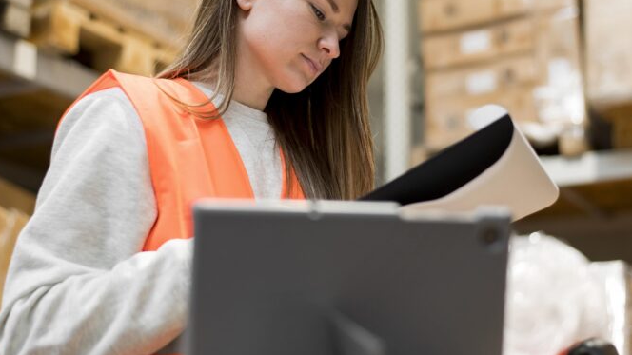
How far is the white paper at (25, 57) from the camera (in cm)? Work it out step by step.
Edge pixels: (26, 41), (24, 77)
True span ≈ 14.3 cm
Span in pixels = √((26 - 24)² + (77 - 41)²) = 36 px
Focal length ≈ 890 px
Distance = focal length × true span / span in pixels = 890 × 14.3 / 36 = 353.5 cm
